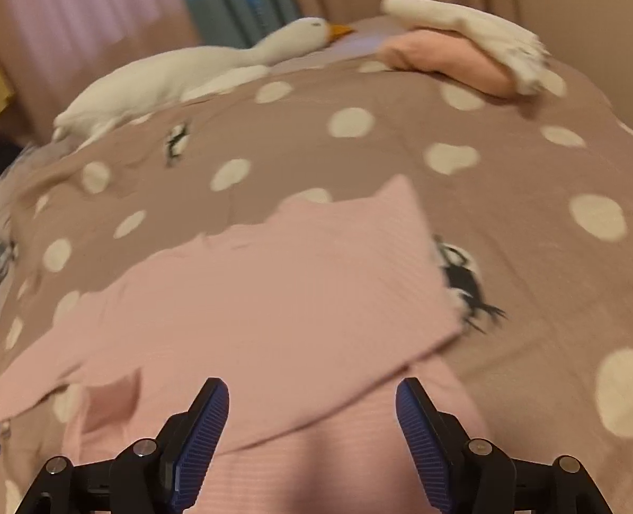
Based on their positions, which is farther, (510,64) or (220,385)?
(510,64)

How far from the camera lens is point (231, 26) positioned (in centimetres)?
100.2

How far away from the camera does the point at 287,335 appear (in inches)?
9.57

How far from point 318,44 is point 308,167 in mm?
664

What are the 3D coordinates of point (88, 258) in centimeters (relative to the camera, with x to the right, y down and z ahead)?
(-39.6, -1.1, 47.1)

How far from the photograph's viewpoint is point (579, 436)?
0.126 m

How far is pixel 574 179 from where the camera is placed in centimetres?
28.0

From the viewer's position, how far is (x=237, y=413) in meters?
0.205

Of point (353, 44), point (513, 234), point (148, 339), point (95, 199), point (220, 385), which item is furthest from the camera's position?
point (353, 44)

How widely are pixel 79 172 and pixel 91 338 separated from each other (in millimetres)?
427

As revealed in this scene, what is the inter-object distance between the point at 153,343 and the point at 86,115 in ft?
2.161

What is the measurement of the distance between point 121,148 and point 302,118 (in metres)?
0.385

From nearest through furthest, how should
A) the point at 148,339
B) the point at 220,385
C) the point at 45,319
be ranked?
1. the point at 220,385
2. the point at 148,339
3. the point at 45,319

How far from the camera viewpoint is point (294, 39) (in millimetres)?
799

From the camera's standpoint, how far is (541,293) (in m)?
0.205

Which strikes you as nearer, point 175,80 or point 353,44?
point 175,80

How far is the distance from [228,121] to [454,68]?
387mm

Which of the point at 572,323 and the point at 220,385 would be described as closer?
the point at 220,385

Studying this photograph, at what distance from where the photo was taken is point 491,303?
0.214 metres

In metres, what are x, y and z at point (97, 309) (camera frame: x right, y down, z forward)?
(-0.280, 0.058, 0.345)

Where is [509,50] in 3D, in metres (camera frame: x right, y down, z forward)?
(0.274, -0.312, 0.343)

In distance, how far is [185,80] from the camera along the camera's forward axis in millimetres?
652

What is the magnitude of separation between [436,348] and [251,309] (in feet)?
0.508
